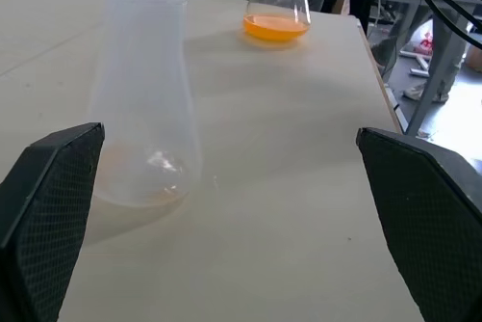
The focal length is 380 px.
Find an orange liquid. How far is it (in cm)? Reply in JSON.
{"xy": [272, 28], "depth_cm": 49.5}
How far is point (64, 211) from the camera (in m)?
0.071
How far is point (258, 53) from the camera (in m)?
0.488
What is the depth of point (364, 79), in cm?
44.8
